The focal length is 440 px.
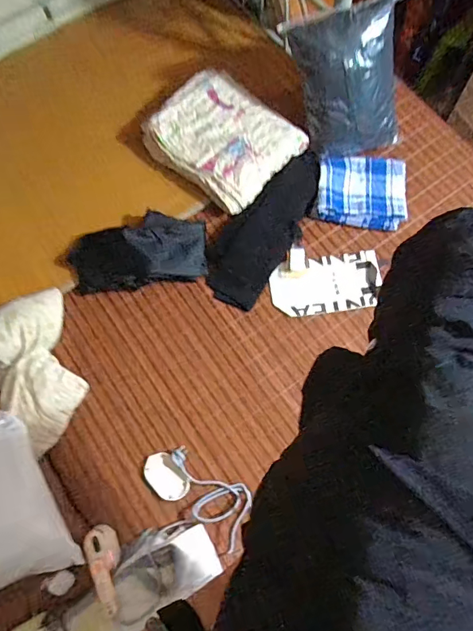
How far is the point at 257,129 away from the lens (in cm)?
132.4

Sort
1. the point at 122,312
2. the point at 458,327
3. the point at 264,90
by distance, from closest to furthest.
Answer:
the point at 458,327 → the point at 122,312 → the point at 264,90

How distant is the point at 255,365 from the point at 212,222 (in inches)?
17.81

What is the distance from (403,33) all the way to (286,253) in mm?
1222

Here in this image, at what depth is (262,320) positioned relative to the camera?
1239 mm

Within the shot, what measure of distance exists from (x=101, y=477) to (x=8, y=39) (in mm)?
1421

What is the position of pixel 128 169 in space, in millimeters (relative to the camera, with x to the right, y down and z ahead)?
(-336, -455, 1405)

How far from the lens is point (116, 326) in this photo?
125.7 centimetres

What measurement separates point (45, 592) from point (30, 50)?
1631 mm

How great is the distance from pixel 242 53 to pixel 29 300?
1.09 meters

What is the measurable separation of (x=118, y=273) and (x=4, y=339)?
1.098ft

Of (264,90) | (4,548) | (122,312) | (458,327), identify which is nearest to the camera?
(458,327)

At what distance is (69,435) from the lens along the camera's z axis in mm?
1177

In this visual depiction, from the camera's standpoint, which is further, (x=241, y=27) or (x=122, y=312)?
(x=241, y=27)

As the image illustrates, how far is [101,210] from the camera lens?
1.37m

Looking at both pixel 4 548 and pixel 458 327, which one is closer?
pixel 458 327

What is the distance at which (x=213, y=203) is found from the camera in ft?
4.40

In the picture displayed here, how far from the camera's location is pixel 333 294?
1.25m

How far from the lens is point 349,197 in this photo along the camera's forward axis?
51.29 inches

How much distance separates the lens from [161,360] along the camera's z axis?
1230 mm

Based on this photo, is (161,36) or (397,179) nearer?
(397,179)

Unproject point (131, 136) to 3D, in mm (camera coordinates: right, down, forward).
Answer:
(-330, -561, 1415)

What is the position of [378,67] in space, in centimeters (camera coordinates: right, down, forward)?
(39.1, -68.0, 121.1)
